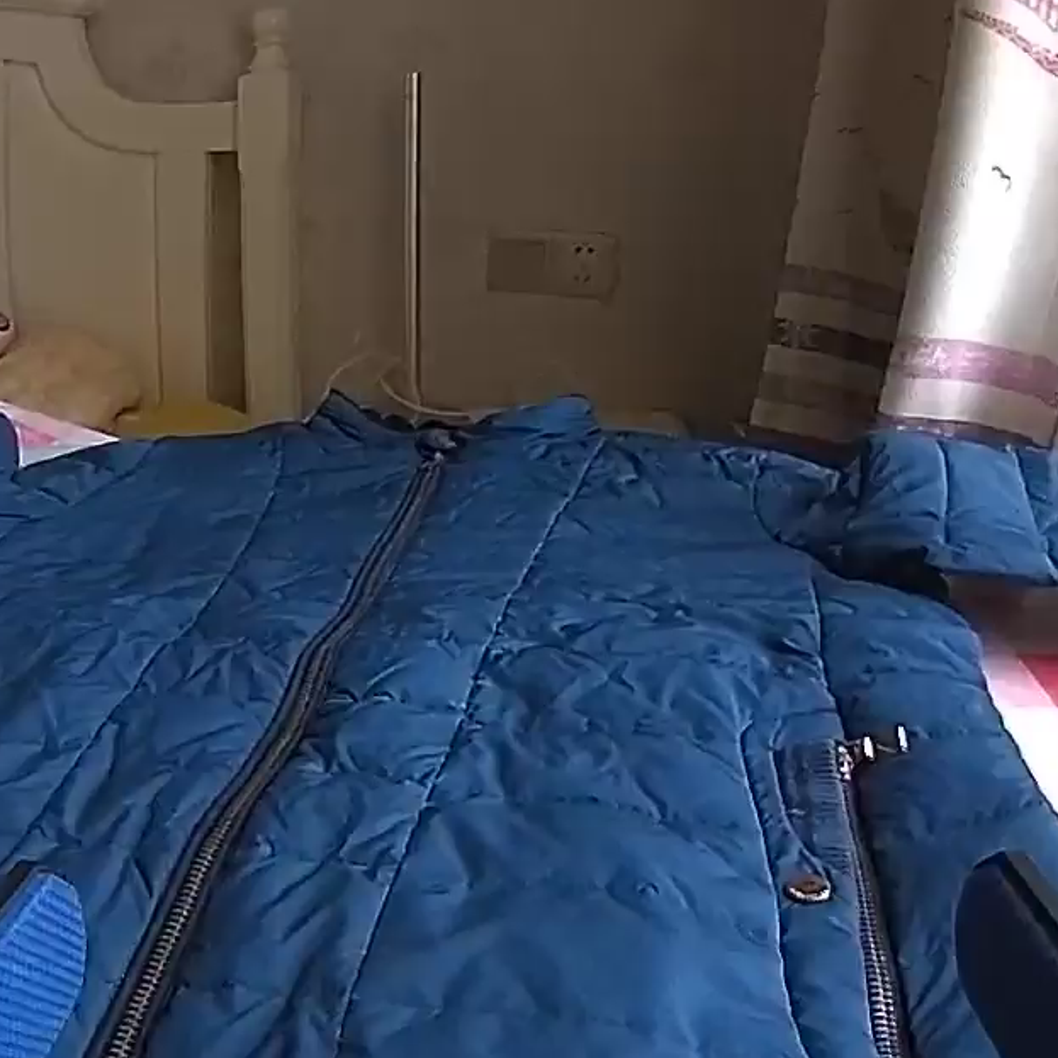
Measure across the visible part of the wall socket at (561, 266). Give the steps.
Physical size ≈ 18.0 cm
Opposite edges: (486, 266), (619, 266)
Size in pixels = 619 − 486 = 133 px
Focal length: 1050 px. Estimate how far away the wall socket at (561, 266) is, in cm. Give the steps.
Depth = focal length × physical size ÷ size in pixels = 1050 × 18.0 ÷ 133 = 142.1 cm
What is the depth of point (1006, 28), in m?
0.561
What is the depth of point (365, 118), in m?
1.311
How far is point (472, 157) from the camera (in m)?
1.329
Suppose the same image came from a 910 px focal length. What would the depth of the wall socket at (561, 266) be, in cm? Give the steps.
Depth = focal length × physical size ÷ size in pixels = 910 × 18.0 ÷ 133 = 123.2 cm
